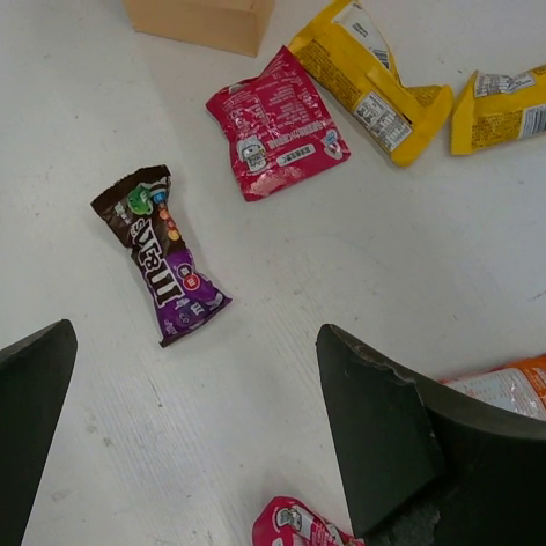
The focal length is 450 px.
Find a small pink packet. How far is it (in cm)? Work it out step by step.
Pixel: (279, 127)
Edge pixels: (249, 79), (300, 180)
Span in pixels = sqrt((300 - 249)^2 + (180 - 79)^2) = 113 px
True span ≈ 9.0 cm
Distance = focal length * true span / span in pixels = 450 * 9.0 / 113 = 35.8 cm
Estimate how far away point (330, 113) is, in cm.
35.9
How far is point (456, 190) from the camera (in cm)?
33.7
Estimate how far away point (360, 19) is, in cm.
34.0
